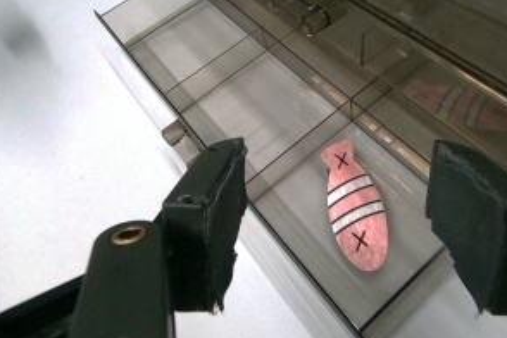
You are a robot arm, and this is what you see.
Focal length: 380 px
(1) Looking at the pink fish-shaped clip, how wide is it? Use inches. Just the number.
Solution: 0.9
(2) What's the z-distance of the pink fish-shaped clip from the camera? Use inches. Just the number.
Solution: 6.1
